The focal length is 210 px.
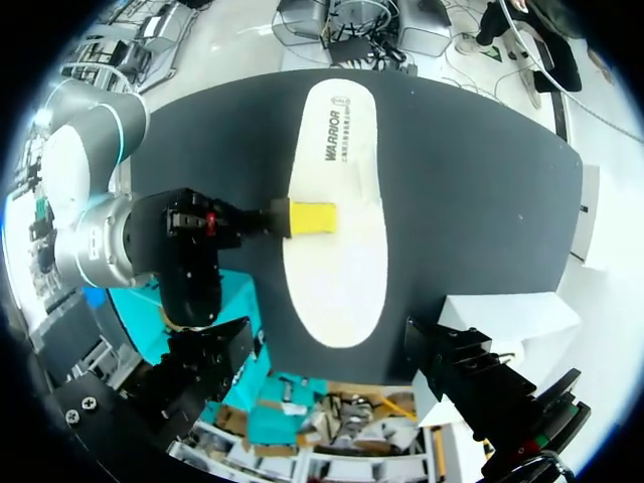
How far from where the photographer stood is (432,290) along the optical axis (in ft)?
1.176

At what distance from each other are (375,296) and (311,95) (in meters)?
0.188

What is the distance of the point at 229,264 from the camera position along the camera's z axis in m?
0.399

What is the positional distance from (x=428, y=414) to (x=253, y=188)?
56.0 cm

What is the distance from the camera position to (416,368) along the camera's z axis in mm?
435

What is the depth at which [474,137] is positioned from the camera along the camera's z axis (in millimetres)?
256

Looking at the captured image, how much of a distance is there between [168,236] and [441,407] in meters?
0.509

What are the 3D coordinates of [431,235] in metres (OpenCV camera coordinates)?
(0.171, -0.019, 0.326)

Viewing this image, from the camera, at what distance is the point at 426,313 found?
377 millimetres

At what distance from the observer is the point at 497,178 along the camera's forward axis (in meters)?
0.271

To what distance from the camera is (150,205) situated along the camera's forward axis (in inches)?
4.50

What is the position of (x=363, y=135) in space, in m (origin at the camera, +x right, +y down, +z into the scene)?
(0.031, -0.097, 0.164)

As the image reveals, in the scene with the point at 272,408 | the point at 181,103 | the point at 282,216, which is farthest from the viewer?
the point at 272,408

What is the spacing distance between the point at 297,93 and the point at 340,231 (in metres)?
0.268

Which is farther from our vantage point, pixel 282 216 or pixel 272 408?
pixel 272 408

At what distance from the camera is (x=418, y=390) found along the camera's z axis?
0.394 meters

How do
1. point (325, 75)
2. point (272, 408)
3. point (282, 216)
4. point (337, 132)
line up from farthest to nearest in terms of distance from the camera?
point (272, 408)
point (325, 75)
point (337, 132)
point (282, 216)

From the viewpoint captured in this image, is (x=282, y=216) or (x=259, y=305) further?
(x=259, y=305)

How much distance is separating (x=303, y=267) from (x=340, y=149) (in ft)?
0.333

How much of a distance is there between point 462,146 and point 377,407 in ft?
6.991

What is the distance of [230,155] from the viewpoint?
0.325m

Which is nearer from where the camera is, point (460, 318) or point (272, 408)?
point (460, 318)

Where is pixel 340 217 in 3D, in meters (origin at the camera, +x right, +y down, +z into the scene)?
(0.010, -0.023, 0.166)
